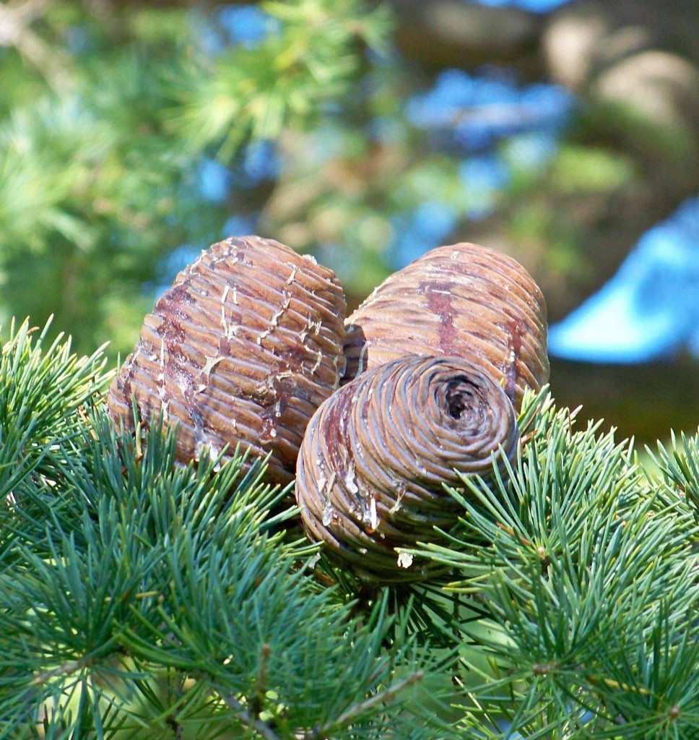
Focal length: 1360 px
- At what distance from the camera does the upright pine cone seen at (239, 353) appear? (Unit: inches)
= 14.9
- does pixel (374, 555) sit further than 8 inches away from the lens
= Yes
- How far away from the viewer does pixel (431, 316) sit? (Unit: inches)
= 15.8
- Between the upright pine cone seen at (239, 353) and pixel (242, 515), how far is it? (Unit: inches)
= 2.0
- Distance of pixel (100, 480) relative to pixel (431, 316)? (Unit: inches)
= 4.3
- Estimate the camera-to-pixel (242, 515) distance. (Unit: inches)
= 13.8
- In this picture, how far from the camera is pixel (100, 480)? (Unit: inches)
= 14.1
